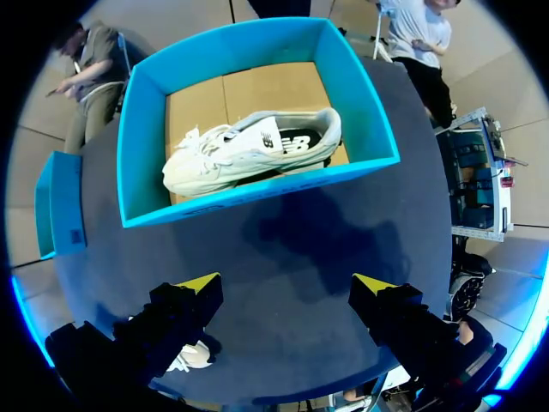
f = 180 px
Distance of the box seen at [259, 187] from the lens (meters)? 0.178 meters.
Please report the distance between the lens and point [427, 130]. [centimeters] 34.4 centimeters.
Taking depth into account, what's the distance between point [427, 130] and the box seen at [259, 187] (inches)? 19.1 inches.
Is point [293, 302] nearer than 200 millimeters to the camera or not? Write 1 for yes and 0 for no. 0
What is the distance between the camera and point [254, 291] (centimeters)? 32.0 centimeters.
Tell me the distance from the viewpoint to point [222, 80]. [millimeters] 300 millimeters.
